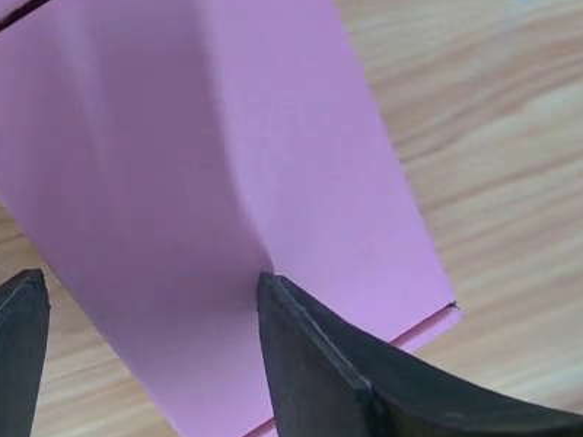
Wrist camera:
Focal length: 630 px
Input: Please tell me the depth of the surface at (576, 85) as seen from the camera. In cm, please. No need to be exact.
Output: 20 centimetres
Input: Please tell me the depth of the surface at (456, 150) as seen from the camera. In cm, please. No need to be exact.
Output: 19 centimetres
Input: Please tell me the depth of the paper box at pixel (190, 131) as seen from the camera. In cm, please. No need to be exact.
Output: 13 centimetres
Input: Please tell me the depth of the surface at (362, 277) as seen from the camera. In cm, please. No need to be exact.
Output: 16 centimetres
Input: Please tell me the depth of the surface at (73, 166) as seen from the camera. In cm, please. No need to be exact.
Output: 12 centimetres
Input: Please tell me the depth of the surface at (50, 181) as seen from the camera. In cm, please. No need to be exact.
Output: 12 centimetres
